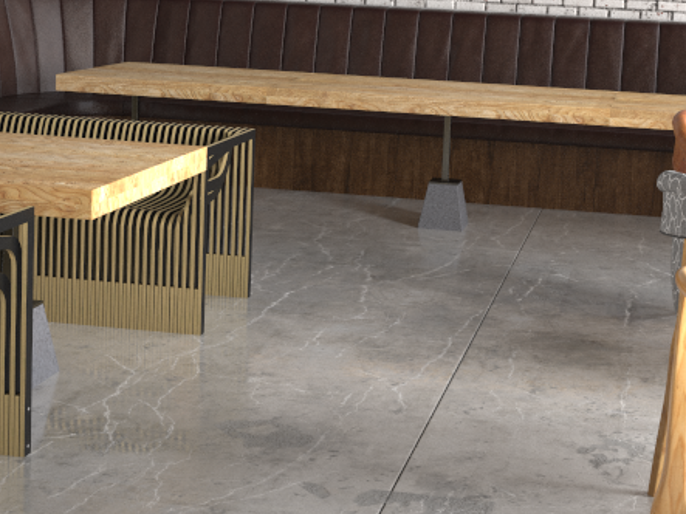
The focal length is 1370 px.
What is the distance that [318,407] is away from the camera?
4.58 metres

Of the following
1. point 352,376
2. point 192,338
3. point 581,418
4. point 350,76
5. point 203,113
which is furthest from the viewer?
point 203,113

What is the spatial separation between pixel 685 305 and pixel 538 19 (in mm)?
6168

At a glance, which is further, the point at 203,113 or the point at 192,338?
the point at 203,113

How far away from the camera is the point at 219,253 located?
5930 millimetres

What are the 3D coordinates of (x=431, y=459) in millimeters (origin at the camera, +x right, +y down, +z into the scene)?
(265, 593, 4148)

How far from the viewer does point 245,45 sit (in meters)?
8.93

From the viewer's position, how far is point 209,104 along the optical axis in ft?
28.2

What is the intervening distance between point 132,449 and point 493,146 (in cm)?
448

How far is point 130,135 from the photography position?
584cm

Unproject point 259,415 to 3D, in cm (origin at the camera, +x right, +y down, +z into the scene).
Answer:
(-26, 50, 449)

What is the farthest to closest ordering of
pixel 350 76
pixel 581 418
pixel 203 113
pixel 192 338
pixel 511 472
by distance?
pixel 203 113 → pixel 350 76 → pixel 192 338 → pixel 581 418 → pixel 511 472

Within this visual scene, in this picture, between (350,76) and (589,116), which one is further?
(350,76)

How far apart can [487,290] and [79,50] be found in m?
3.99

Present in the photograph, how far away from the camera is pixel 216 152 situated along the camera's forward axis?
5.33 meters

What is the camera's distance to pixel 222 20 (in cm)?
898

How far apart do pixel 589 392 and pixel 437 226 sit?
280 cm

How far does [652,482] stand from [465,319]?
187 centimetres

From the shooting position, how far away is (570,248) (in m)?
7.12

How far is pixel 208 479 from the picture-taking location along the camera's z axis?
397cm

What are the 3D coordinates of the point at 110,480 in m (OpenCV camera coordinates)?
(-0.63, 0.61, 3.95)

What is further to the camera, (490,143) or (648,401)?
(490,143)

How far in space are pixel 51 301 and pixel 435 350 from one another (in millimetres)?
1504
